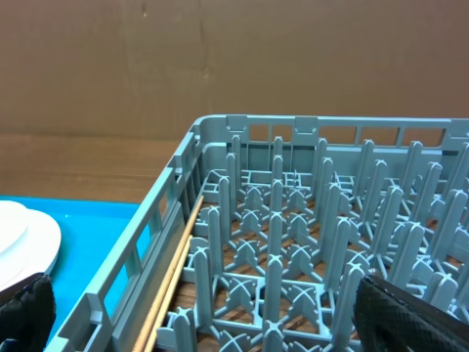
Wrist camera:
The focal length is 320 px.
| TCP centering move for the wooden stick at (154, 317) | 4.0 centimetres left / 14.1 centimetres down |
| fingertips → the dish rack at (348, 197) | 38.2 centimetres |
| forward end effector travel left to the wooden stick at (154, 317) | 11.4 centimetres |
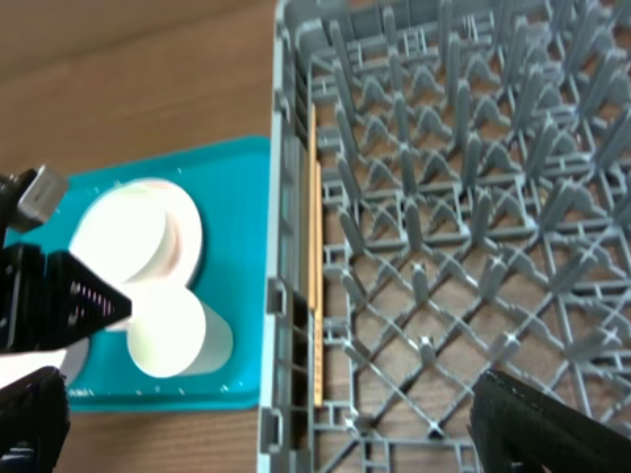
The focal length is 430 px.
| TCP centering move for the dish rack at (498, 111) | 22.6 centimetres right / 0.8 centimetres up |
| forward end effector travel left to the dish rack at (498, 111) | 36.4 centimetres |
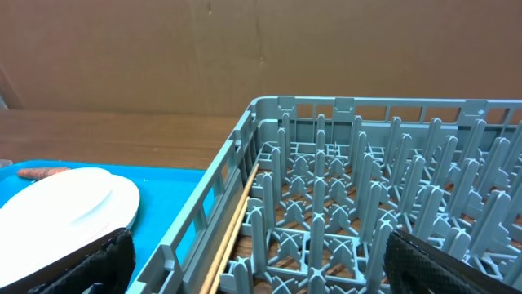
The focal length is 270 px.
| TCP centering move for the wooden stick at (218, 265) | 4.0 centimetres left / 14.1 centimetres down |
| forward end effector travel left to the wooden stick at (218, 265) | 11.3 centimetres |
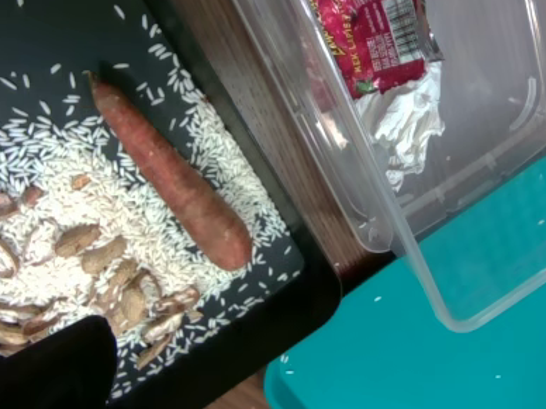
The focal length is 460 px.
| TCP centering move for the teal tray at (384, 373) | 4.1 centimetres right / 23.6 centimetres down |
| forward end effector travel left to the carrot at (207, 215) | 14.0 centimetres |
